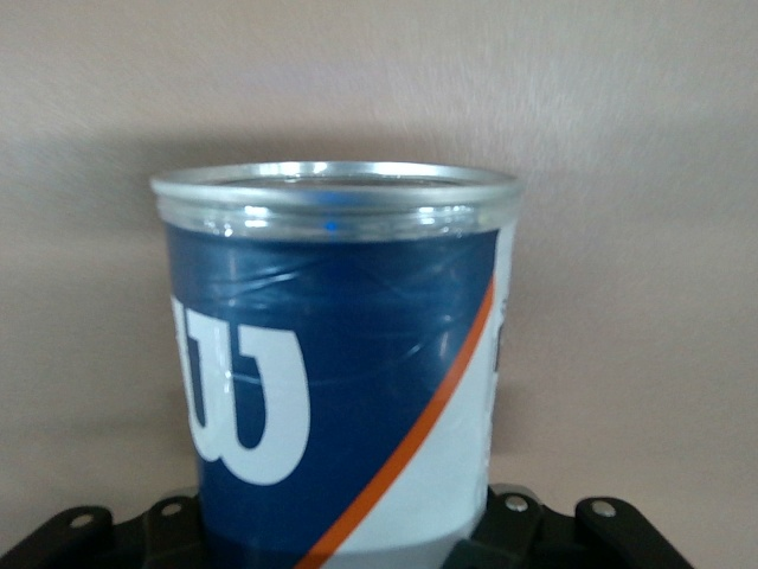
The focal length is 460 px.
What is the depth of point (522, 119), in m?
0.137
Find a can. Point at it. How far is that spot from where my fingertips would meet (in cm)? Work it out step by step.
Where the fingertips would meet: pixel (351, 453), depth ≈ 16.4 cm
Can: pixel (340, 287), depth ≈ 8.4 cm
Forward = object depth − fingertip depth = 8.4 − 16.4 = -8.0 cm
Right of the fingertips ≈ 0.3 cm
Down from the fingertips ≈ -6.0 cm
Distance = √(forward² + right² + down²) = √((-8.0)² + 0.3² + (-6.0)²) = 10.0 cm
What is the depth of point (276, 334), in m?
0.085
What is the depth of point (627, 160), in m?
0.140
